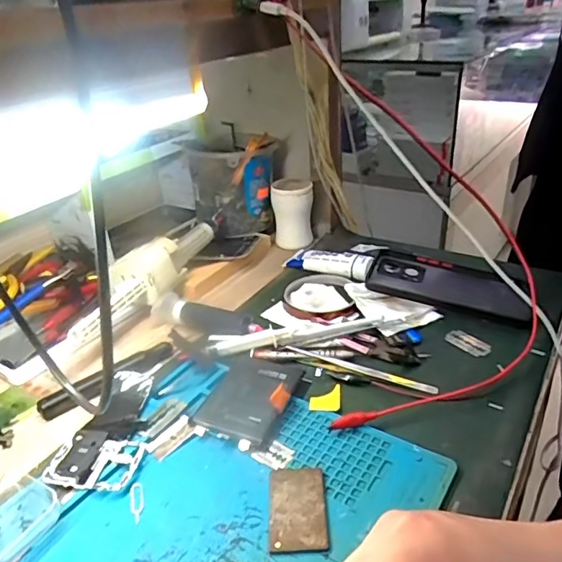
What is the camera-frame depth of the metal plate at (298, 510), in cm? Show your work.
Edges: (299, 468), (299, 553)
Actual size across the view ≈ 5.5 cm
Apparent size = 553 - 468 = 85 px
Focal length ≈ 510 px
Distance from the camera = focal length * actual size / apparent size = 510 * 5.5 / 85 = 33.0 cm
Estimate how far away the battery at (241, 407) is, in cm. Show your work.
Edges: (268, 362), (228, 436)
Actual size across the view ≈ 7.0 cm
Apparent size = sqrt((268 - 228)^2 + (436 - 362)^2) = 84 px
Distance from the camera = focal length * actual size / apparent size = 510 * 7.0 / 84 = 42.5 cm
